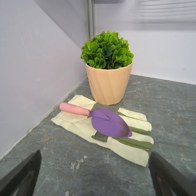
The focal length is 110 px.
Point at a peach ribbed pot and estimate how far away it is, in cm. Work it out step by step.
Location: (108, 85)
Edge pixels: (89, 84), (127, 82)
Apparent size = √((127 − 89)² + (84 − 82)²) = 38 px
Actual size ≈ 11.1 cm
Depth = focal length × actual size ÷ apparent size = 110 × 11.1 ÷ 38 = 32.1 cm
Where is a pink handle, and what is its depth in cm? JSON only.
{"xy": [74, 109], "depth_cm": 31.1}
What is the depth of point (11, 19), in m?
0.25
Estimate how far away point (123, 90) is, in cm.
33.1
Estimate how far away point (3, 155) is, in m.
0.30
